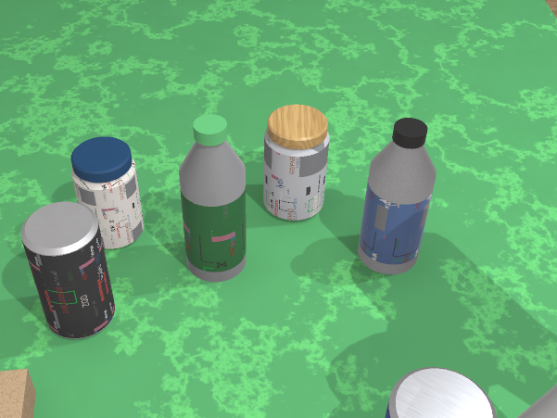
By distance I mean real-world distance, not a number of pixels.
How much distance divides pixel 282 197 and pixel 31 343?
11.53 inches

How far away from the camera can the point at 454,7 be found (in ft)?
3.85

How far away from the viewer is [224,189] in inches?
25.55

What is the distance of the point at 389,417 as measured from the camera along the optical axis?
1.660 feet

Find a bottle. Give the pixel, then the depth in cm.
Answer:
(397, 200), 67.6 cm

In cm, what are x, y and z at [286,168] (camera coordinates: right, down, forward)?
(0.8, -4.2, 74.3)

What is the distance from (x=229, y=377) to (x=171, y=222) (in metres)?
0.21

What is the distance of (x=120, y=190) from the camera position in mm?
705

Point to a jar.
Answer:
(295, 161)

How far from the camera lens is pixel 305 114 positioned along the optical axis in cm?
75.0

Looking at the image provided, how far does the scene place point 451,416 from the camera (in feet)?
1.64

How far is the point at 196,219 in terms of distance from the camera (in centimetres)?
67.4

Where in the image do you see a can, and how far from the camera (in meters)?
[69,269], 0.605 meters

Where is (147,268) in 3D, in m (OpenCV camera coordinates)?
(-0.135, 0.062, 0.741)

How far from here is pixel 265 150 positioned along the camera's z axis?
75.6cm

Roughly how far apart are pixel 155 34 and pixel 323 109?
314mm
